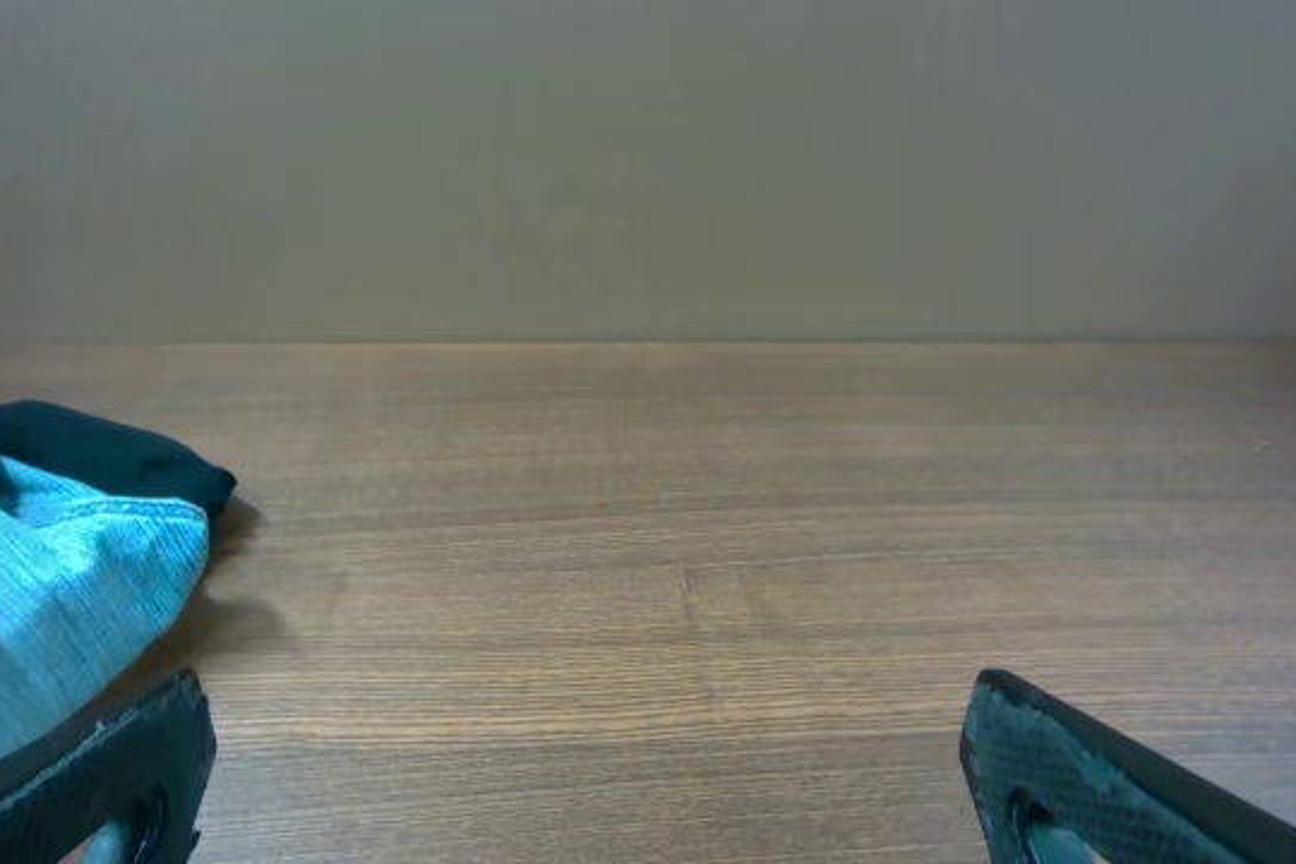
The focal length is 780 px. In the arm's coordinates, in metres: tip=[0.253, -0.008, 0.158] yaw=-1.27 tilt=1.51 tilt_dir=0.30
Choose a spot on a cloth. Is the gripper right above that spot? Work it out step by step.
Cloth: pixel (126, 459)
Where the gripper would land: below the picture
Offset right in the picture ≈ -0.235 m
Offset up in the picture ≈ 0.270 m
Picture right, in the arm's axes = (cos(yaw), sin(yaw)) = (cos(-1.27), sin(-1.27)) = (0.296, -0.955)
Picture up, in the arm's axes = (-sin(yaw), cos(yaw)) = (0.955, 0.296)
Move = offset right × picture right + offset up × picture up = -0.235 × (0.296, -0.955) + 0.270 × (0.955, 0.296) = (0.188, 0.304) m
Target = tip + move = (0.253, -0.008) + (0.188, 0.304) = (0.441, 0.296) m
Distance to move = √(0.188² + 0.304²) = 0.357 m
Lined up (within 0.02 m)? 0.357 ≥ 0.02, so no
